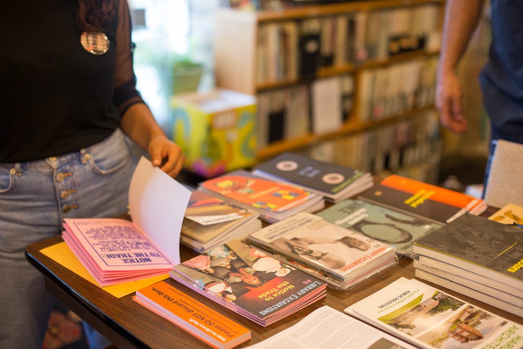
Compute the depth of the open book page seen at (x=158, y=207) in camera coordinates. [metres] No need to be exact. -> 1.3 meters
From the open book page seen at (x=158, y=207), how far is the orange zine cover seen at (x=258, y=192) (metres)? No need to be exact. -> 0.2 meters
